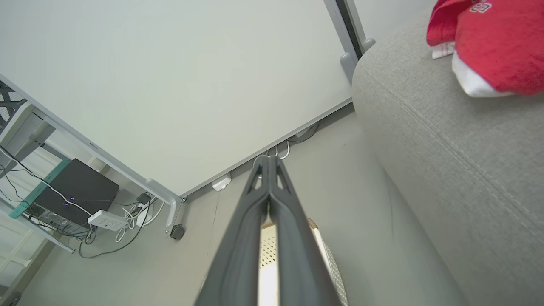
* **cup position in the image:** not in the image
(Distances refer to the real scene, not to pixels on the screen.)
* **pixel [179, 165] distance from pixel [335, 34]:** 78.0 centimeters
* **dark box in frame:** 1
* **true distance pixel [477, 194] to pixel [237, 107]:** 68.7 centimeters
